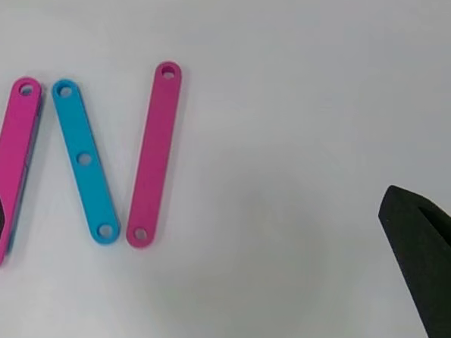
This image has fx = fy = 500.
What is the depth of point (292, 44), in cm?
33.8
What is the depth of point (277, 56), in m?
0.336
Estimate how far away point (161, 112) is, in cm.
32.2
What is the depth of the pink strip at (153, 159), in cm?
33.9
